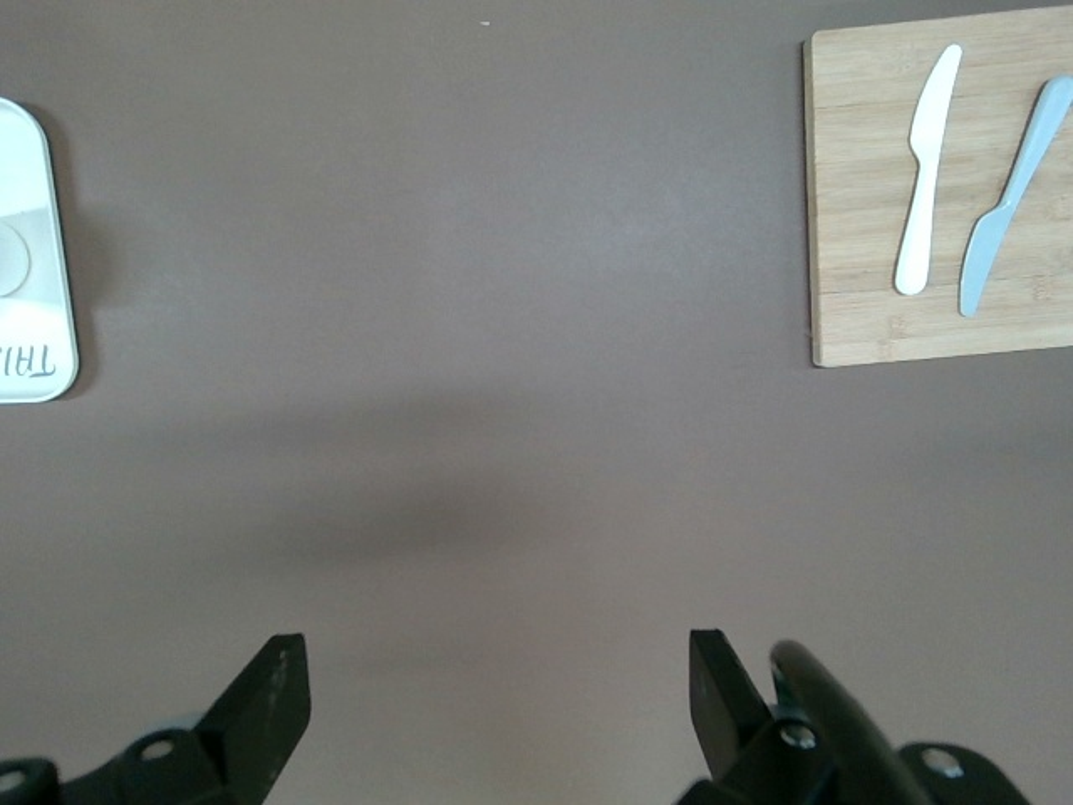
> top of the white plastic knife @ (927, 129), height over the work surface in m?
0.018
